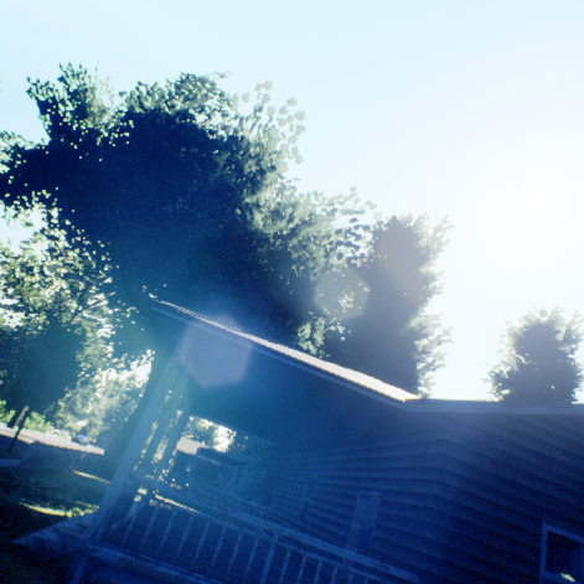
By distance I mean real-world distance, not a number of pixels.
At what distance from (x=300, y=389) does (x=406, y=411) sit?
227cm

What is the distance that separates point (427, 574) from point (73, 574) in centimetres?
523

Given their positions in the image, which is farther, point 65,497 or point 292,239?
point 292,239

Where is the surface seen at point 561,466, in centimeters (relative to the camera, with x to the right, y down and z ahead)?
(508, 332, 733)

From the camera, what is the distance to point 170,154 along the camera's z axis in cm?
2416

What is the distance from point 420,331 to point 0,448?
23.8 metres

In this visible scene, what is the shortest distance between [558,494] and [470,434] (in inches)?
76.4

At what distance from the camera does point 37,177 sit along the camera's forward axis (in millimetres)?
27436

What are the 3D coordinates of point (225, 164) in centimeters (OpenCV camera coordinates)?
(-470, -884, 2846)

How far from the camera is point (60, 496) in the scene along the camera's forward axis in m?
14.0

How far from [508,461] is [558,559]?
11.7 m

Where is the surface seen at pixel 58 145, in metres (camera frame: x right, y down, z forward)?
(-16.78, -10.42, 29.19)

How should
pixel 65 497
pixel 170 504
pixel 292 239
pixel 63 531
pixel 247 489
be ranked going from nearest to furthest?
pixel 170 504 < pixel 63 531 < pixel 65 497 < pixel 292 239 < pixel 247 489

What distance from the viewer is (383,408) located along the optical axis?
286 inches

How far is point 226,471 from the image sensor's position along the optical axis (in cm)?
5999

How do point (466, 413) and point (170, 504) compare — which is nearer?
point (170, 504)

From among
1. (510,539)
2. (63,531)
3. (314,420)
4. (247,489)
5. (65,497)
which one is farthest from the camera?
(247,489)

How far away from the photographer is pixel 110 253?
96.7 feet

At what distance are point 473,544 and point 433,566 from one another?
2.70ft

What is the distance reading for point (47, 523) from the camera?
9.81 m

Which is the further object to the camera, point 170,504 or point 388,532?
point 388,532

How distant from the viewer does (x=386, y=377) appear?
66.2 ft

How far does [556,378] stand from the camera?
22.1 m
